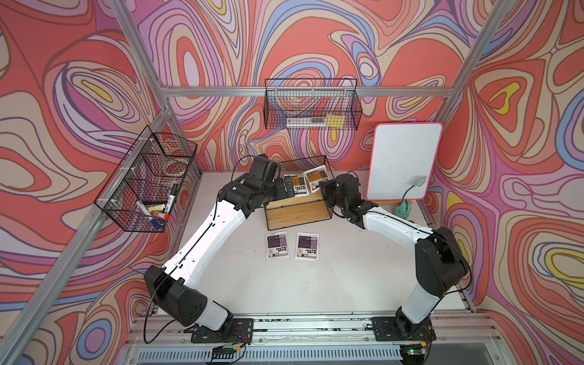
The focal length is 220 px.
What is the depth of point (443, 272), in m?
0.472
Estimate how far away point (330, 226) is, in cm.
101.3
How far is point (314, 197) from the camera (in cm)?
91.9
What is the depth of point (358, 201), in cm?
70.7
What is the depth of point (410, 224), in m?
0.544
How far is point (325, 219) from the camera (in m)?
1.029
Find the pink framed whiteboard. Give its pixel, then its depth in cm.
(397, 159), 96.3 cm
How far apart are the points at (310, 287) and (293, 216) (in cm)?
31.4
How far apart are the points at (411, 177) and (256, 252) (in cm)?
76.6
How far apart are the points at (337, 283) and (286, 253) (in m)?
0.230
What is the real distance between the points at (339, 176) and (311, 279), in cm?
42.2
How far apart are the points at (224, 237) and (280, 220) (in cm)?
55.6
